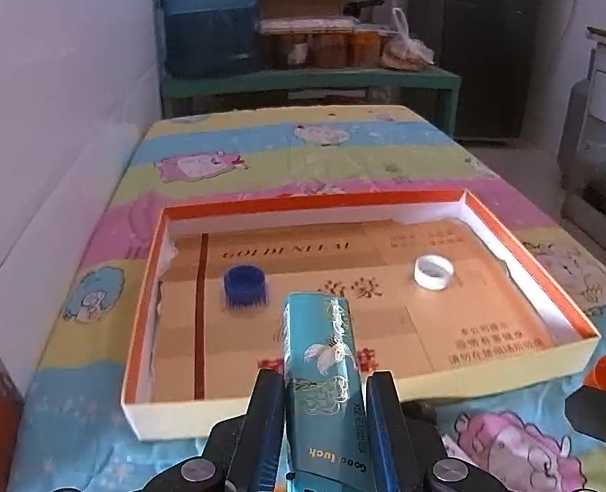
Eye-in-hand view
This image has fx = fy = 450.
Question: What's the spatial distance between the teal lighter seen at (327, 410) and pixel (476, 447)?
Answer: 15.8 cm or so.

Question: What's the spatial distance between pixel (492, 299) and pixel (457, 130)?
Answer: roughly 212.5 cm

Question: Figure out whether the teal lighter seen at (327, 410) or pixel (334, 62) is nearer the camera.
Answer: Looks like the teal lighter seen at (327, 410).

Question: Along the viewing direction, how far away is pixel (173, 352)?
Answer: Roughly 28.9 cm from the viewpoint.

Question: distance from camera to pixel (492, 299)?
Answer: About 33.6 cm.

